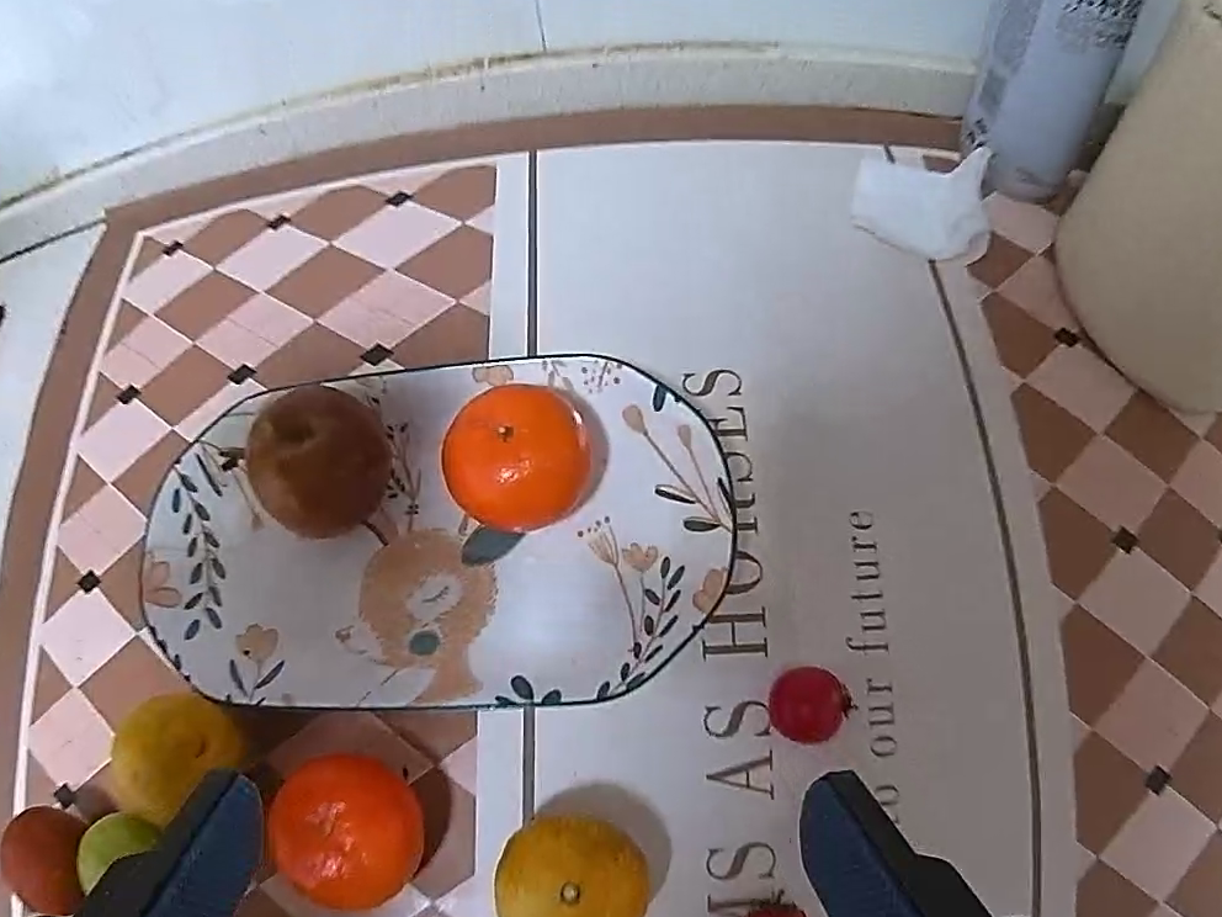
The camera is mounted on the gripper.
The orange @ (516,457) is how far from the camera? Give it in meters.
0.298 m
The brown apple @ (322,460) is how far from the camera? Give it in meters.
0.302 m
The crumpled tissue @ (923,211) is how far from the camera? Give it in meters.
0.356 m
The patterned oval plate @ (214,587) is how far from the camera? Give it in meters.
0.353 m
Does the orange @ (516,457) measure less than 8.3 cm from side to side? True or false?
True
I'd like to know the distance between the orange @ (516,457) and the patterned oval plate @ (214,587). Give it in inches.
6.6 in
